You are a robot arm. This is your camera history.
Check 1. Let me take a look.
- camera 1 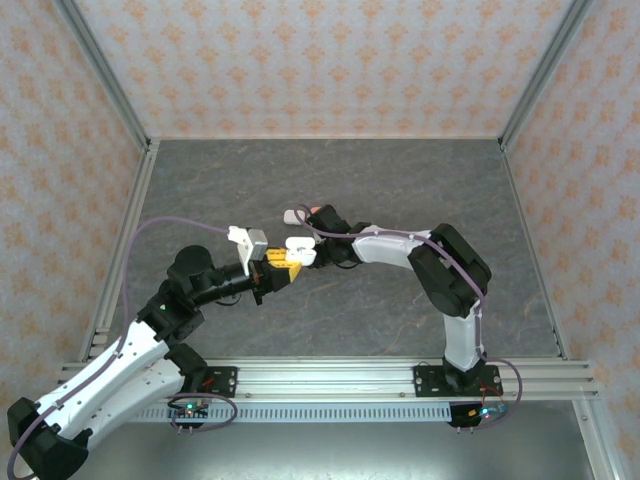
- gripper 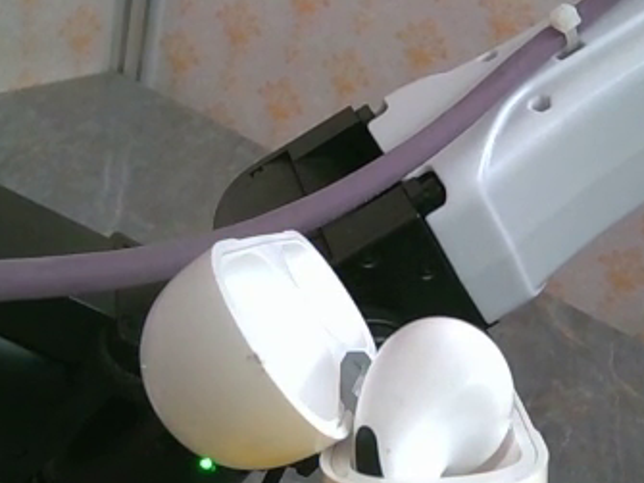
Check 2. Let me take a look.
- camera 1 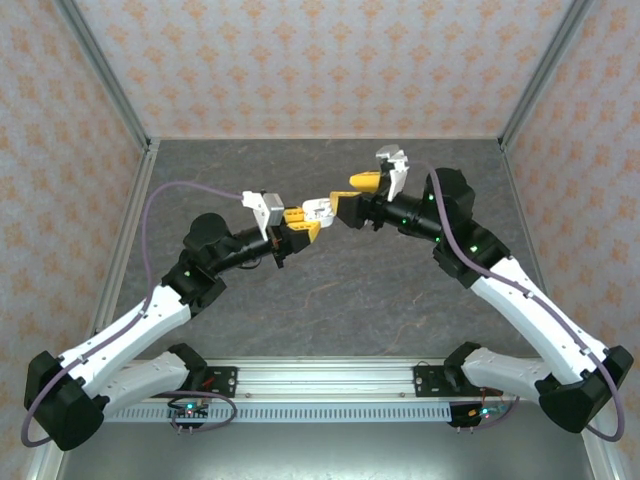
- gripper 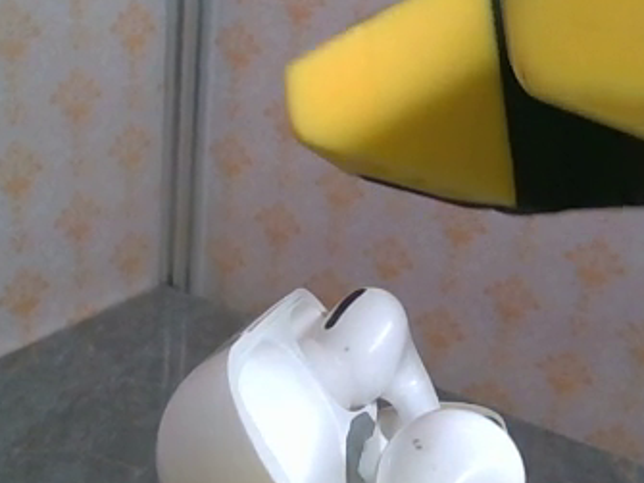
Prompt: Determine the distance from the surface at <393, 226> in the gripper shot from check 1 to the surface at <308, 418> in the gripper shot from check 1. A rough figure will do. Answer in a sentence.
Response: Going straight from the surface at <393, 226> in the gripper shot from check 1 to the surface at <308, 418> in the gripper shot from check 1 covers 0.12 m.

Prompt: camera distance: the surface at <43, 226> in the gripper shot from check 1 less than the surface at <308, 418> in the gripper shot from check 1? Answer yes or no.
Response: no

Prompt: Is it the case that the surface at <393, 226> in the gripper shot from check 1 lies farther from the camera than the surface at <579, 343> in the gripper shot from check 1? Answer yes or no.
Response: no

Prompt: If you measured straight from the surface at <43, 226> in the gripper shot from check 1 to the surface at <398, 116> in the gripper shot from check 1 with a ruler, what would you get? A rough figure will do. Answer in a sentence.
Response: The Euclidean distance from the surface at <43, 226> in the gripper shot from check 1 to the surface at <398, 116> in the gripper shot from check 1 measures 0.10 m.

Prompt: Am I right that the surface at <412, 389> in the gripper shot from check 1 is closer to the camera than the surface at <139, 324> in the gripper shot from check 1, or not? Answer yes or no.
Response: yes

